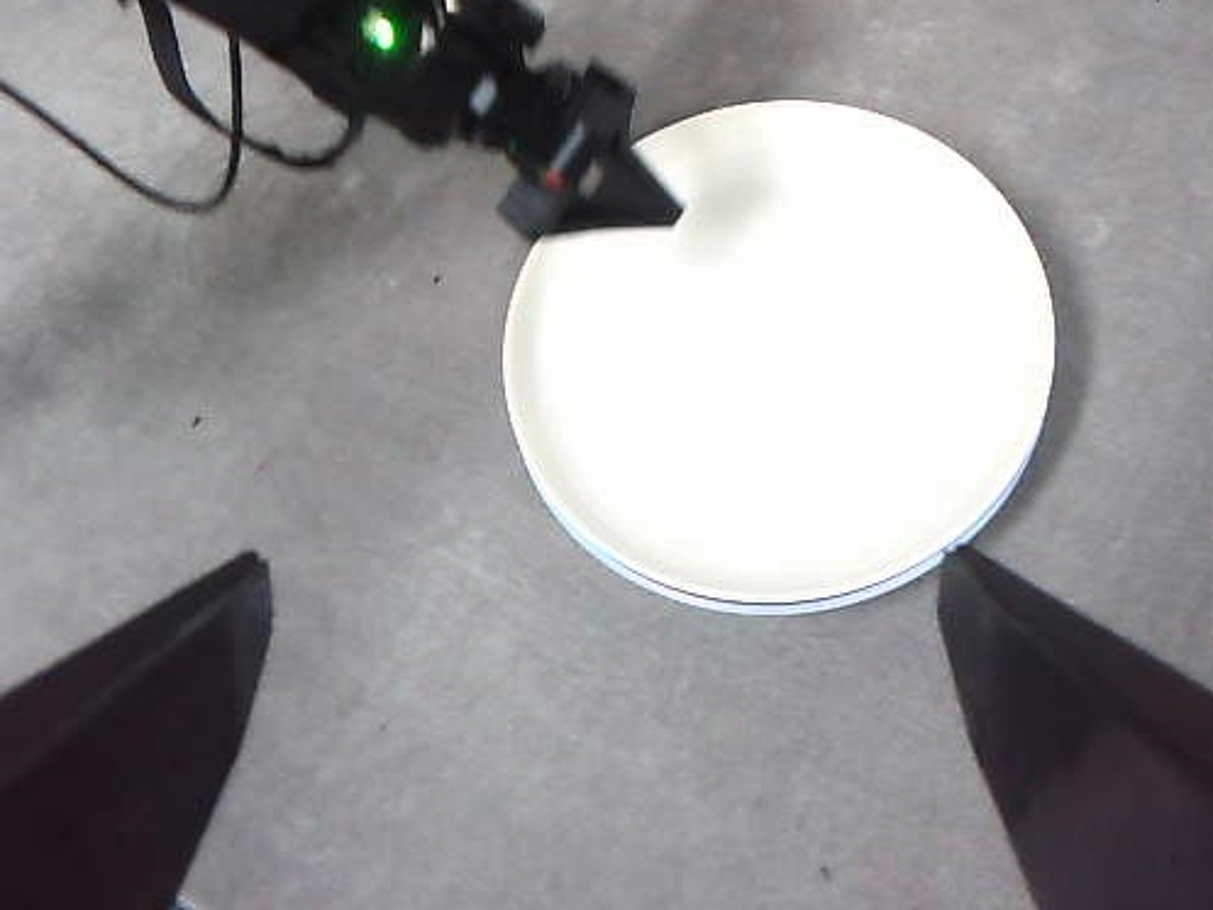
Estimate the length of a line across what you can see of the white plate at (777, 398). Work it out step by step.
True size ≈ 20.7 cm
Edge pixels: (589, 551), (977, 172)
Apparent size = √((977 - 589)² + (551 - 172)²) = 542 px
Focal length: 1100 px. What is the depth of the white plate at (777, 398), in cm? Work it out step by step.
Depth = focal length × true size / apparent size = 1100 × 20.7 / 542 = 42.0 cm
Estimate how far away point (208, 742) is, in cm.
10.6
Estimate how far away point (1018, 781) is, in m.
0.103
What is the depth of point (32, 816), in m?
0.080
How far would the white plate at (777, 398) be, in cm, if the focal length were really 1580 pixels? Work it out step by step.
Depth = focal length × true size / apparent size = 1580 × 20.7 / 542 = 60.3 cm
